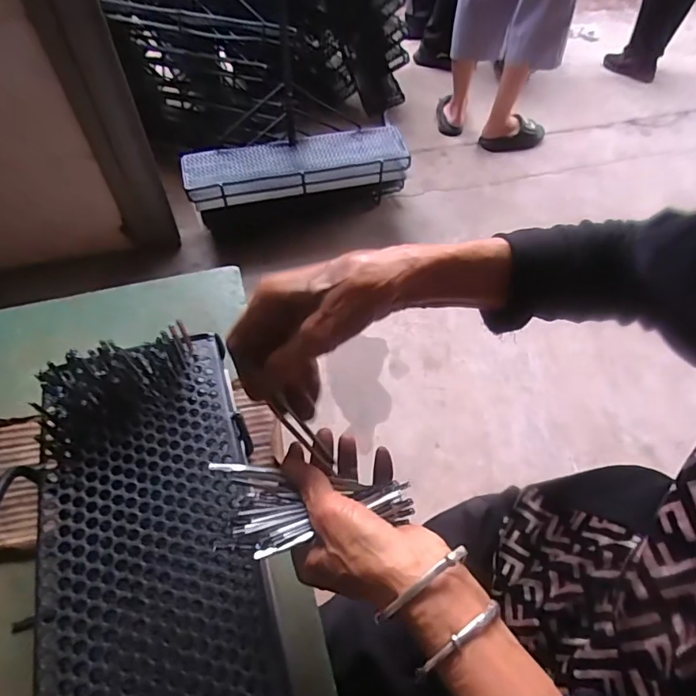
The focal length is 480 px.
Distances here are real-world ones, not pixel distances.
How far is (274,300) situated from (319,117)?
1.39 meters

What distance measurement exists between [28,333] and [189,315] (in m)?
0.18

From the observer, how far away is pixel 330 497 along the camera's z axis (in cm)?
30.5

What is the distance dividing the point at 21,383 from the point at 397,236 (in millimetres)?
1429

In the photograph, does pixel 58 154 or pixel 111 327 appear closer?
pixel 111 327

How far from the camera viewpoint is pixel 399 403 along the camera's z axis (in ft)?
3.85

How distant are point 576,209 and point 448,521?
1.84 meters

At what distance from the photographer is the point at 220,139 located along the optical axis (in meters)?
1.68

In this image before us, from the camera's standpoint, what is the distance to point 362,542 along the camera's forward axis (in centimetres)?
27.1

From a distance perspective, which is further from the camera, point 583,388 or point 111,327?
point 583,388

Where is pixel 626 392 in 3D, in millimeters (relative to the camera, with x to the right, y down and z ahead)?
(687, 110, 1163)

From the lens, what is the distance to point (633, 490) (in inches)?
14.71

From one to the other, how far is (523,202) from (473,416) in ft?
3.47

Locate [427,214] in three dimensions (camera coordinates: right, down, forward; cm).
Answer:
(29.1, -48.2, 173.5)

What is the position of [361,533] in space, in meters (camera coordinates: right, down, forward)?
(0.008, 0.107, 0.275)

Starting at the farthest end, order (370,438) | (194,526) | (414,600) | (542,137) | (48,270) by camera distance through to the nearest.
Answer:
(542,137) > (48,270) > (370,438) > (194,526) > (414,600)

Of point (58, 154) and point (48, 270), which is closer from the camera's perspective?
point (58, 154)

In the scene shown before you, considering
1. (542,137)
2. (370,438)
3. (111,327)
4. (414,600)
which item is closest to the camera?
(414,600)

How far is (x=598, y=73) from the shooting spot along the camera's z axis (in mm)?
2349

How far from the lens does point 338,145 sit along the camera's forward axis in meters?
1.46

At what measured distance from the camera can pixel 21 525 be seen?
42.2cm

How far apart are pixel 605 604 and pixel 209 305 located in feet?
1.55

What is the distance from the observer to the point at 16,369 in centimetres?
52.4
